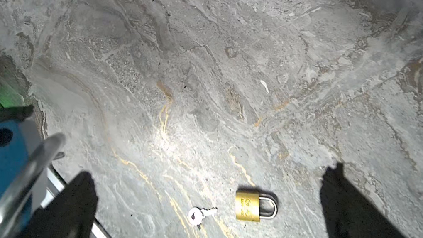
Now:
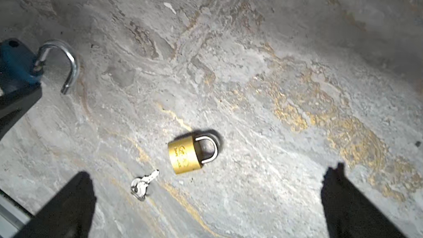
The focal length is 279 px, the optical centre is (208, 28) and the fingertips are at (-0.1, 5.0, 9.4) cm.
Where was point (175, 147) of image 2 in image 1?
[242, 198]
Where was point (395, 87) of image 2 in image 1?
out of view
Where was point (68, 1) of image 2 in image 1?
[173, 41]
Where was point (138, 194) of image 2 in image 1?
[194, 222]
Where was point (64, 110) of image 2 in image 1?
[142, 128]
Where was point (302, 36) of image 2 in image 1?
[366, 152]
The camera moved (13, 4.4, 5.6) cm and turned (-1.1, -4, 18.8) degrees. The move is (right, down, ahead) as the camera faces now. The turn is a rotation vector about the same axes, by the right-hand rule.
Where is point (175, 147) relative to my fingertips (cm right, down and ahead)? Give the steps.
Same point in image 1: (242, 198)
Lens distortion: small
With the camera's turn undone = (242, 198) rotated by (1.1, 4, -18.8) degrees = (314, 171)
Parallax in x = 314 - 175 = 139 px
Pixels from centre = 314 - 208 = 106 px
Depth = (focal length * move right - pixels from centre * move ahead) / parallax = (279 * 13 - 106 * 5.6) / 139 = (3627 - 593.6) / 139 = 3033.4 / 139 = 21.8 cm
Right of the camera ~ -2.6 cm
Down from the camera ~ 8.7 cm
From the fingertips = (right, down, depth) - fingertips = (-2.6, 8.7, 21.8) - (-0.1, 5.0, 9.4) = (-2.5, 3.7, 12.4) cm
Is that point where the fingertips would close? no
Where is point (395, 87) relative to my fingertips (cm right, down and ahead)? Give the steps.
Same point in image 1: out of view, so can't triangulate
Depth ~ 18.0 cm
Right of the camera ~ 12.1 cm
Down from the camera ~ 3.6 cm
From the fingertips = (right, down, depth) - fingertips = (12.1, 3.6, 18.0) - (-0.1, 5.0, 9.4) = (12.2, -1.4, 8.6) cm
Is that point where the fingertips would close? no
